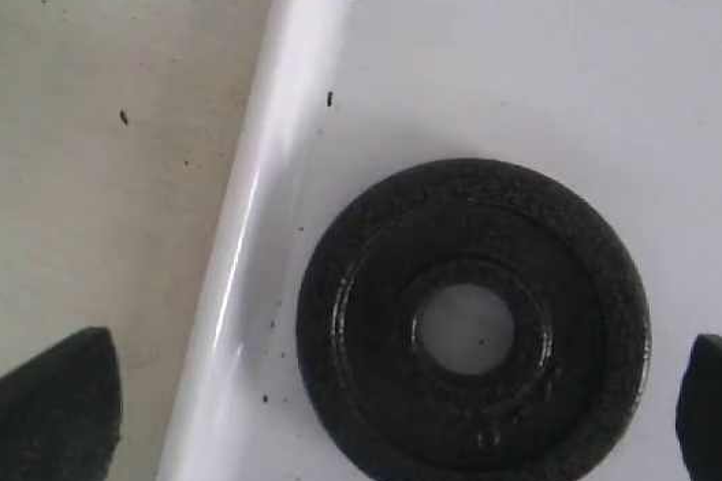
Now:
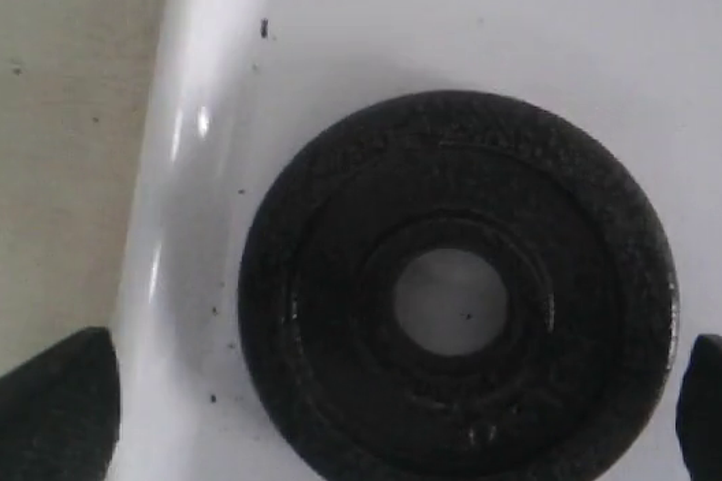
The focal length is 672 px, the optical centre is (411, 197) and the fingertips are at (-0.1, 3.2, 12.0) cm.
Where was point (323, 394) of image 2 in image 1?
[361, 396]
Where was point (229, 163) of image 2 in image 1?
[293, 205]
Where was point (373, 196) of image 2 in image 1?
[413, 234]
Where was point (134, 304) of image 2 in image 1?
[212, 312]
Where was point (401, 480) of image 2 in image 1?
[421, 472]
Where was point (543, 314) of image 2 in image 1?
[543, 343]
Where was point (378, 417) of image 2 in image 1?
[405, 414]
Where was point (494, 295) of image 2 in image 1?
[503, 325]
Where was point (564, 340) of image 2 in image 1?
[558, 364]
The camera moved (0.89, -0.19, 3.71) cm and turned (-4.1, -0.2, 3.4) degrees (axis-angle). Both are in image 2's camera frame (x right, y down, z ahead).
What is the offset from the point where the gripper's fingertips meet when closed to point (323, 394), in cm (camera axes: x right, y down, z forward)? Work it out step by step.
In image 1: (361, 396)
Lens distortion: small
Without the rotation = (361, 396) rotated by (4.1, 0.2, -3.4) degrees = (375, 347)
Shift in x = 375 - 323 = 52 px
Pixels from centre = 375 - 411 = -36 px
Depth = (focal length * move right - pixels from centre * move ahead) / shift = (672 * 0.89 - (-36) * 3.71) / 52 = (598.08 - (-133.56)) / 52 = 731.64 / 52 = 14.1 cm
Right of the camera = (x - centre x) * depth / focal length = (323 - 411) * 14.1 / 672 = -1.8 cm
Down from the camera = (y - centre y) * depth / focal length = (394 - 197) * 14.1 / 672 = 4.1 cm
From the fingertips = (right, down, depth) - fingertips = (-1.8, 4.1, 14.1) - (-0.1, 3.2, 12.0) = (-1.7, 0.9, 2.1) cm
Would closing now pinch that exact spot? no
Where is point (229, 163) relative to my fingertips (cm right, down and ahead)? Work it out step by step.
In image 1: (293, 205)
Lens distortion: small
Without the rotation = (293, 205) rotated by (4.1, 0.2, -3.4) degrees = (295, 164)
Shift in x = 295 - 229 = 66 px
Pixels from centre = 295 - 411 = -116 px
Depth = (focal length * move right - pixels from centre * move ahead) / shift = (672 * 0.89 - (-116) * 3.71) / 66 = (598.08 - (-430.36)) / 66 = 1028.44 / 66 = 15.6 cm
Right of the camera = (x - centre x) * depth / focal length = (229 - 411) * 15.6 / 672 = -4.2 cm
Down from the camera = (y - centre y) * depth / focal length = (163 - 197) * 15.6 / 672 = -0.8 cm
From the fingertips = (right, down, depth) - fingertips = (-4.2, -0.8, 15.6) - (-0.1, 3.2, 12.0) = (-4.1, -4.0, 3.6) cm
Would closing now pinch that exact spot? no
